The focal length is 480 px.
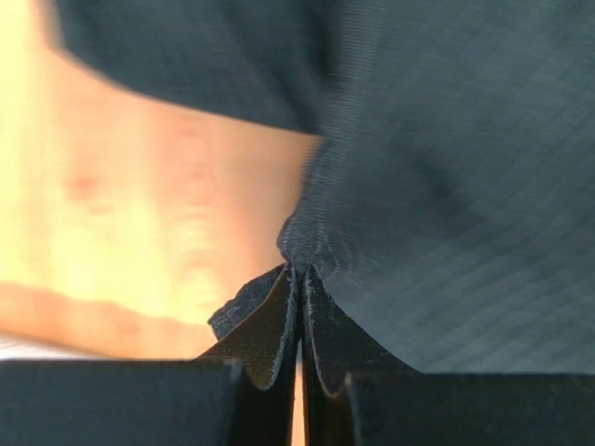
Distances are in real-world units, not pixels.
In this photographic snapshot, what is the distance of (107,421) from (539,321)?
303 mm

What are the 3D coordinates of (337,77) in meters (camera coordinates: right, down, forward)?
(0.022, -0.080, 0.259)

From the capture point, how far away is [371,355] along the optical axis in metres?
0.083

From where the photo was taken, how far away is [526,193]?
258 mm

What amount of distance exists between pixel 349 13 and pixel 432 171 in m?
0.096

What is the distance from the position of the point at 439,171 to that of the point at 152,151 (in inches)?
7.04

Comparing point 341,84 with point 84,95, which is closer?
point 341,84

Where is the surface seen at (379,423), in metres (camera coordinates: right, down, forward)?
(0.005, 0.013, 0.031)

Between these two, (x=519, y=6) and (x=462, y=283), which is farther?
(x=462, y=283)

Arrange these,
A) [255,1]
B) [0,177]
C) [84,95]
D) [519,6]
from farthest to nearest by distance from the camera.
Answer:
[0,177]
[84,95]
[255,1]
[519,6]

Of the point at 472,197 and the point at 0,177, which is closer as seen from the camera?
the point at 472,197

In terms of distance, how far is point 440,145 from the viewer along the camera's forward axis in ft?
0.849

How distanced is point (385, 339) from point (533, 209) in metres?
0.120

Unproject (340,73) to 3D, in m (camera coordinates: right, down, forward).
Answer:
(0.023, -0.081, 0.257)

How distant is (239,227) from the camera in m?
0.315

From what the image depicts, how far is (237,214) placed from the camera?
0.312m

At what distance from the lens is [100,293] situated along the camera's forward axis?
0.358 metres

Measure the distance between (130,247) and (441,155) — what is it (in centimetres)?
21.9

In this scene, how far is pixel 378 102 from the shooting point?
10.08 inches

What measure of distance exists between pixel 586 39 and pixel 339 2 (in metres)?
0.124

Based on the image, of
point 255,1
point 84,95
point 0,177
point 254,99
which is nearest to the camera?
point 255,1

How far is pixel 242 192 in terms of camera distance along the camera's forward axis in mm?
306

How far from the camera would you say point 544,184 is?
0.836 feet
